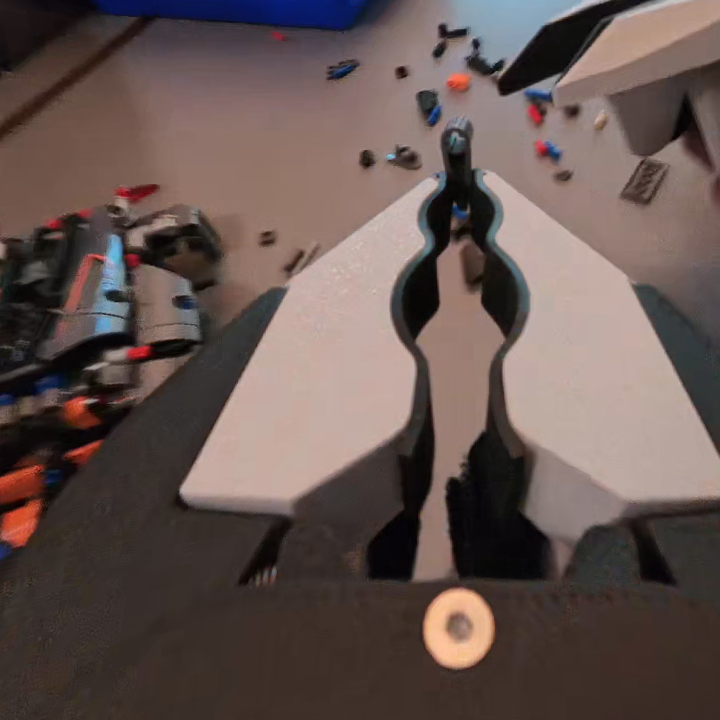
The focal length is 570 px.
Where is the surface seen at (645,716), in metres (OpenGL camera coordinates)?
(0.023, -0.027, -0.048)

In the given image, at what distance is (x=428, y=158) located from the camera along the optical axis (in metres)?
0.335

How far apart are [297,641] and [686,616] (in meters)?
0.034

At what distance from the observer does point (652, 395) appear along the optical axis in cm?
7.2

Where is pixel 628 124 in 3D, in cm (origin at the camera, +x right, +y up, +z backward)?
(9.3, 8.1, -17.2)

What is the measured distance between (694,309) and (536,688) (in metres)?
0.244

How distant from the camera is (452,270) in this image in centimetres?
29.0

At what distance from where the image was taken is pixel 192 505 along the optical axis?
0.238ft

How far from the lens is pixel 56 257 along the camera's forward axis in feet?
0.902

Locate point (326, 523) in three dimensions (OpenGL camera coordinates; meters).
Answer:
(-0.003, -0.018, -0.073)

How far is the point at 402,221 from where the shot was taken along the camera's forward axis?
4.29 inches

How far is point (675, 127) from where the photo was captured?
176 millimetres

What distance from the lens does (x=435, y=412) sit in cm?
25.7

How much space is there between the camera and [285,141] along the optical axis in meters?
0.376
